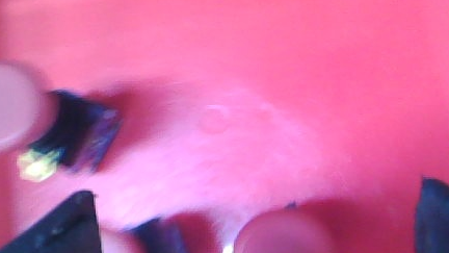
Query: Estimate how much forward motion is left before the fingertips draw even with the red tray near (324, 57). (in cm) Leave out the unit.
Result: 15.5
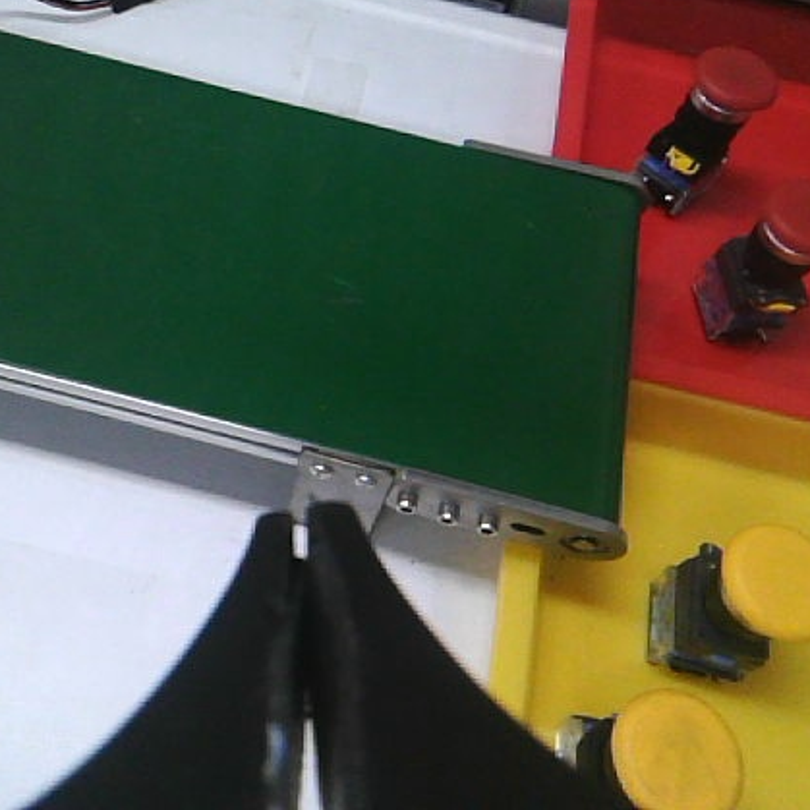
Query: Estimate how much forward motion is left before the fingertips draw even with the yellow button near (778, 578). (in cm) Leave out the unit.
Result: 16.1
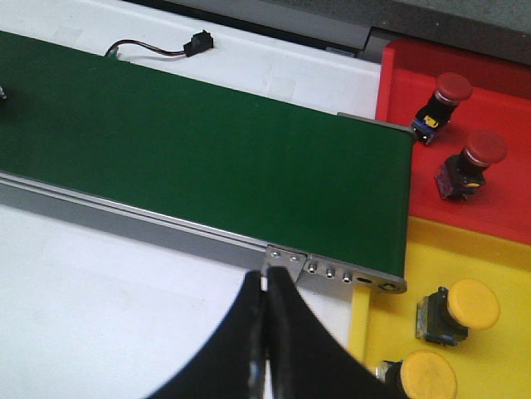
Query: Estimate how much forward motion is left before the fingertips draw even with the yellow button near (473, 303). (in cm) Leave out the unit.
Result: 15.9
